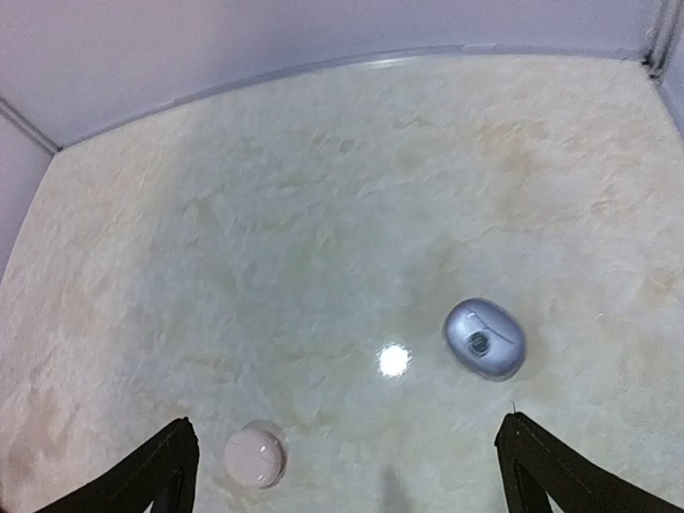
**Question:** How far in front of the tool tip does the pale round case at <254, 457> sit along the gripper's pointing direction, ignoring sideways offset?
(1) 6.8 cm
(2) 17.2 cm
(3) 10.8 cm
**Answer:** 3

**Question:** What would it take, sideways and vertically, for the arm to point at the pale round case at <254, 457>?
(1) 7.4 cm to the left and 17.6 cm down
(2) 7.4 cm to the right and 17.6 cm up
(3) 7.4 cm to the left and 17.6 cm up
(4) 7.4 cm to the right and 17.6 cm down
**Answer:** 1

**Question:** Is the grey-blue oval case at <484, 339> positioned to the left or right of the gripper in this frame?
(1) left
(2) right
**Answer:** 2

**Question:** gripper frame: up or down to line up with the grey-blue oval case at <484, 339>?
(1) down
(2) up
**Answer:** 1

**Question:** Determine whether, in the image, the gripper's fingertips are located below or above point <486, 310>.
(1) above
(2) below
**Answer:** 2

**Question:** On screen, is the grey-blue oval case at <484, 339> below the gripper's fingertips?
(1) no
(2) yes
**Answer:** 1

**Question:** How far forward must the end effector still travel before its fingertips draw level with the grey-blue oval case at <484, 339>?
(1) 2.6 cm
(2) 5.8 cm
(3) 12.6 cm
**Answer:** 3

